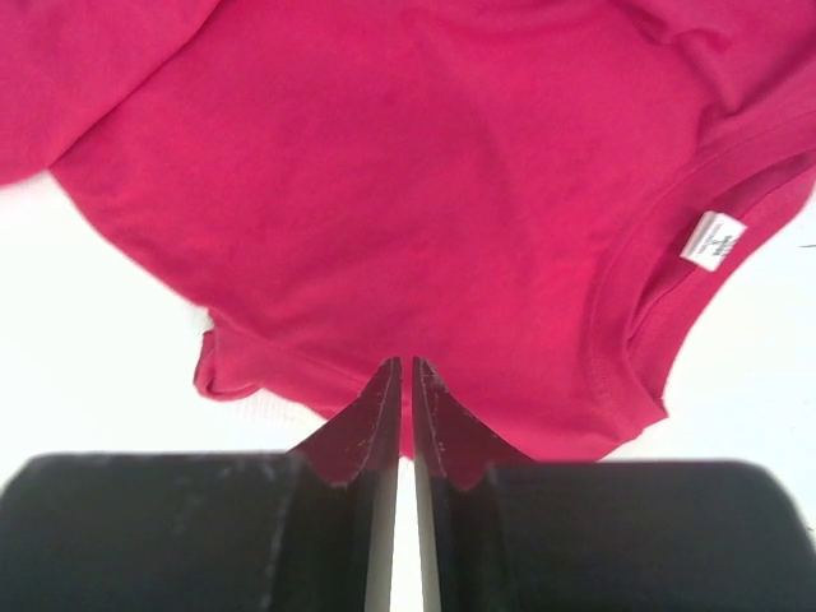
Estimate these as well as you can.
1. Let's figure out how wide the white size label is. (Unit: cm) No need to be exact. Format: JSON
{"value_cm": 2}
2. the depth at the cloth? (Unit: cm) No need to be exact. Format: JSON
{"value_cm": 27}
3. distance from the white size label at (x=718, y=230) to the cloth at (x=468, y=185)? (Unit: cm) No need to be exact. Format: JSON
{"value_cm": 12}
